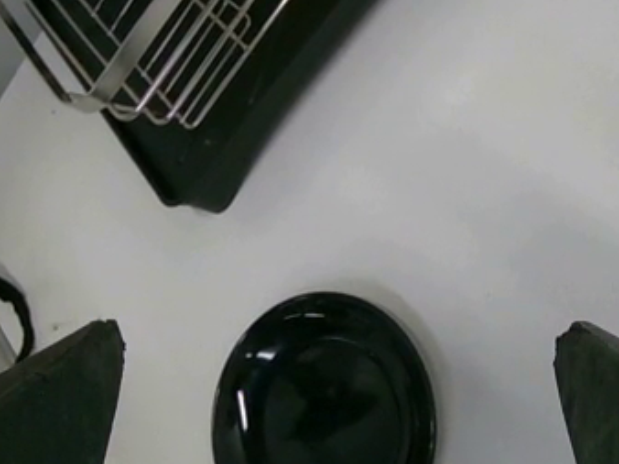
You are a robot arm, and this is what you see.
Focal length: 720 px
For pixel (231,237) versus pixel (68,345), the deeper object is pixel (231,237).
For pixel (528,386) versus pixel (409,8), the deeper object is pixel (409,8).
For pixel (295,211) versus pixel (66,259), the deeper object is pixel (66,259).
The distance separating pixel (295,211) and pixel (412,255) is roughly 9.1 cm.
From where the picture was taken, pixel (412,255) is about 41.1 cm away.
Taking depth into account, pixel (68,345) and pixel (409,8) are 37.4 cm apart.
